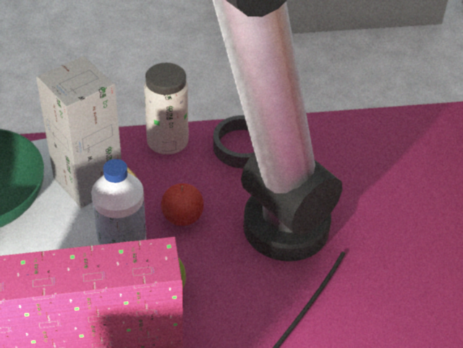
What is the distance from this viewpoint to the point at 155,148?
4.245 feet

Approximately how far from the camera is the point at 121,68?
2.64 meters

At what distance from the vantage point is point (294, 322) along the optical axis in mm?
1095

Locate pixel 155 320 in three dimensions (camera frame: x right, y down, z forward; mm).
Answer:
(-87, 167, 975)

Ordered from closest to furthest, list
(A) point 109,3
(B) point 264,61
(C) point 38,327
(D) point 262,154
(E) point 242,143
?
(B) point 264,61 → (C) point 38,327 → (D) point 262,154 → (E) point 242,143 → (A) point 109,3

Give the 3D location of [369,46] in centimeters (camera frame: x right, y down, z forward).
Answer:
(44.4, -40.9, 275.8)

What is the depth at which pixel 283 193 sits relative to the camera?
1.10 m

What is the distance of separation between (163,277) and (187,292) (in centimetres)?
20.4

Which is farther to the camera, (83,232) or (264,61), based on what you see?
(83,232)

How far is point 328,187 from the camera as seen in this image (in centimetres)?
110.5

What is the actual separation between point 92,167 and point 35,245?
0.434 ft

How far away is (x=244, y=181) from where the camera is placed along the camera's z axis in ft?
3.75

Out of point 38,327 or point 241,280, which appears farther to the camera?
point 241,280

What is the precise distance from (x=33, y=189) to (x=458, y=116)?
67.9 cm

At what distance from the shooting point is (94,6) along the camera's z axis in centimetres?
286.0

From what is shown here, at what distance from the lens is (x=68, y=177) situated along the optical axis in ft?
3.95

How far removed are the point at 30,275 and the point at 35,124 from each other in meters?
1.59
